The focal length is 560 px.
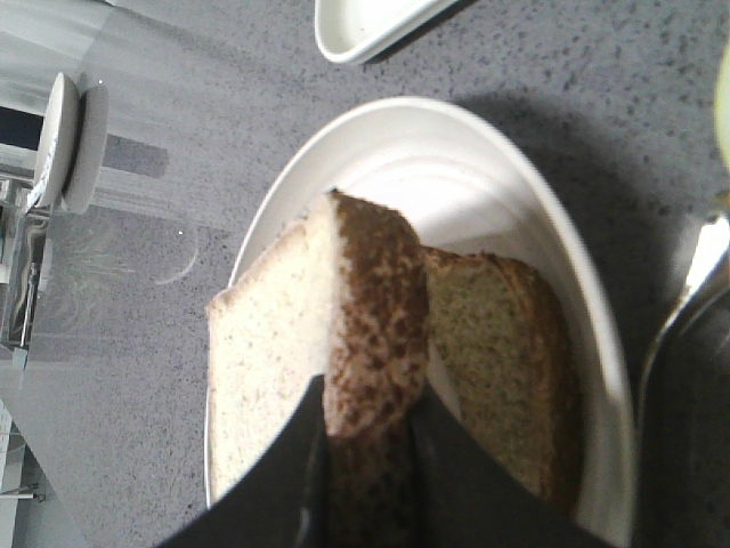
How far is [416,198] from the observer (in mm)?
180

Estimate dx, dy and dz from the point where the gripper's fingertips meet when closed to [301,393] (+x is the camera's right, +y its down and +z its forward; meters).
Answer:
(-0.017, -0.002, 0.013)

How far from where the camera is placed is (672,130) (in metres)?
0.127

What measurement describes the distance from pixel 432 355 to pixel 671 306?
53 mm

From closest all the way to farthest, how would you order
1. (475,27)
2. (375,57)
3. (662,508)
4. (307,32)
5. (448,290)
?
(662,508) → (448,290) → (475,27) → (375,57) → (307,32)

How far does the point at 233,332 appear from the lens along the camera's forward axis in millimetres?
184

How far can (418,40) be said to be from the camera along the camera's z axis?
206mm

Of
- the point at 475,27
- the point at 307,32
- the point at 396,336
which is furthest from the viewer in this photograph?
the point at 307,32

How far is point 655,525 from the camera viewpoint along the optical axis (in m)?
0.111

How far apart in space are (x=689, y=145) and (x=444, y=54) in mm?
94

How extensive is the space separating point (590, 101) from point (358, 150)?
78 millimetres

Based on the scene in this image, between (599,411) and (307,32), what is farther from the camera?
(307,32)

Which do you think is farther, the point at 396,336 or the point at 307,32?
the point at 307,32

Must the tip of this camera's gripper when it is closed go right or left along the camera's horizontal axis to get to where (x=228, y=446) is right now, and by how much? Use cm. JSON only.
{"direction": "left", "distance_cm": 4.6}

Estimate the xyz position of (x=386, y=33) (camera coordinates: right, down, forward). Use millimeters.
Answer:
(9, -81, 201)

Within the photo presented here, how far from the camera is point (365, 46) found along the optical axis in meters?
0.210

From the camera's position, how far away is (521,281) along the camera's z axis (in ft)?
0.420

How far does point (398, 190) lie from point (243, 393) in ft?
0.268

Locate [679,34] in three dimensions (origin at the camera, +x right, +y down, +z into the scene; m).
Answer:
(0.073, -0.052, 0.129)

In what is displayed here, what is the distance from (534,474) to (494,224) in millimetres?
63

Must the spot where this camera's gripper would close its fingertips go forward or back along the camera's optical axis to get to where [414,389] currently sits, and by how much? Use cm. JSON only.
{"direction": "back", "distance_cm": 2.7}

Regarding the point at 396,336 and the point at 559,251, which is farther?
the point at 559,251

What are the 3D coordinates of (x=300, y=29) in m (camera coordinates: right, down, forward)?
(-0.031, -0.117, 0.286)

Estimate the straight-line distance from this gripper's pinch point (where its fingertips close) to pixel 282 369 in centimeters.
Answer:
3.5

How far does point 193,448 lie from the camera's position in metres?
0.300

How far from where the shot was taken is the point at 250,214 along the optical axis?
296 millimetres

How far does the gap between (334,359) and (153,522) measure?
299 mm
